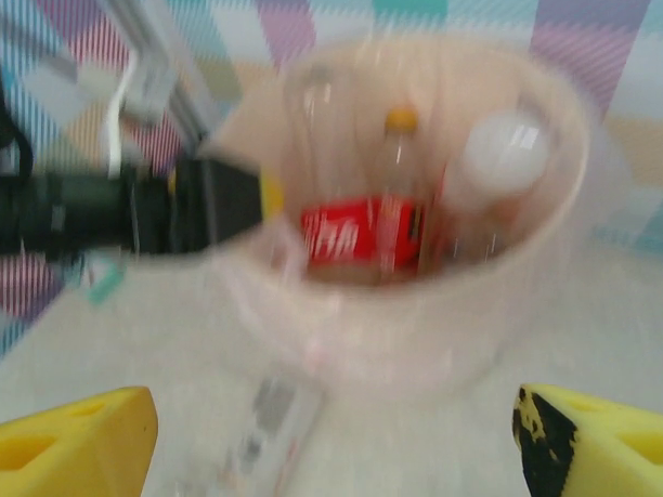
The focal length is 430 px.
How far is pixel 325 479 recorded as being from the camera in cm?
44.8

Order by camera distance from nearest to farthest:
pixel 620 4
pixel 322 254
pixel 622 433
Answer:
pixel 622 433 → pixel 322 254 → pixel 620 4

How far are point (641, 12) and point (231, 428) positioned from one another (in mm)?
581

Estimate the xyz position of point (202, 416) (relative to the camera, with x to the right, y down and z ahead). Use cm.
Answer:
(-15.7, 20.4, 51.2)

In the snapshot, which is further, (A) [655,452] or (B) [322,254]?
(B) [322,254]

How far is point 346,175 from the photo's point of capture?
40.5 cm

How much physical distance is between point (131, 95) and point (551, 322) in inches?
19.08

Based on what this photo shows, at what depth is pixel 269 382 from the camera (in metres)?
0.457

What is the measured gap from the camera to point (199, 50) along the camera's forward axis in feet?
2.241

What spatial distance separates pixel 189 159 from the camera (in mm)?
232

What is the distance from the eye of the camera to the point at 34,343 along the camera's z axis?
625 millimetres

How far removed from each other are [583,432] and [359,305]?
0.159 meters

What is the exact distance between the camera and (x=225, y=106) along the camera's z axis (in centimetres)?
76.9

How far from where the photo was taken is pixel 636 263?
1.702 feet

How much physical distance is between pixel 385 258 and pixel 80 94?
1.923ft

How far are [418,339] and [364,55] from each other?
254 mm

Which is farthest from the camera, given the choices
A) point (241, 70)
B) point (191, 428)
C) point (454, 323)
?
point (241, 70)

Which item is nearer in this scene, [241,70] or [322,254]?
[322,254]

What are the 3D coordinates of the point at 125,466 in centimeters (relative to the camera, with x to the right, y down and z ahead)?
(-4.0, 4.2, 8.1)

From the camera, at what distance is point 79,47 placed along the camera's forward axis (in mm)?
640

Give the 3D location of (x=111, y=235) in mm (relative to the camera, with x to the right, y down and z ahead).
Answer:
(-127, -8, 243)

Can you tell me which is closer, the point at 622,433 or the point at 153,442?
the point at 622,433

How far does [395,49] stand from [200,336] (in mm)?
429
